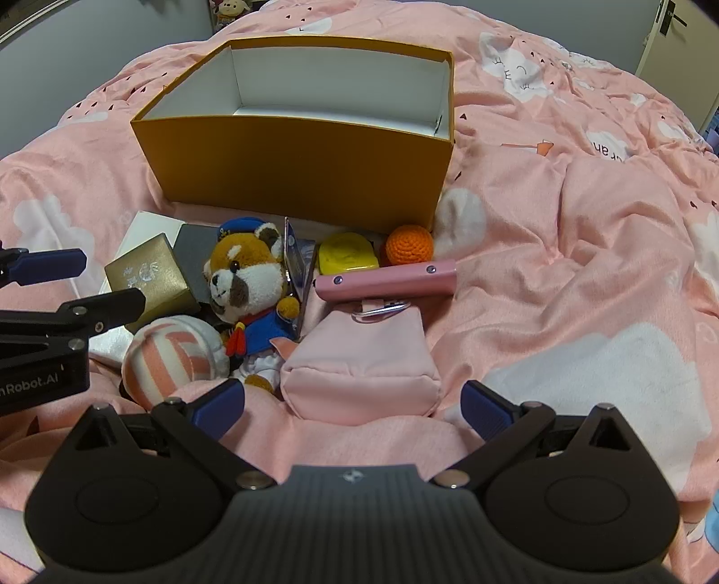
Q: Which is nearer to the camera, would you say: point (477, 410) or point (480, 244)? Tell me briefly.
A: Point (477, 410) is nearer.
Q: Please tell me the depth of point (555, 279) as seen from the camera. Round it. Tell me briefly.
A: The depth is 0.22m.
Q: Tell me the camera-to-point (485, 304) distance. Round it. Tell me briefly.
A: About 0.23m.
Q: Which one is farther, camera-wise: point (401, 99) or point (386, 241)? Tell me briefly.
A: Point (401, 99), by depth.
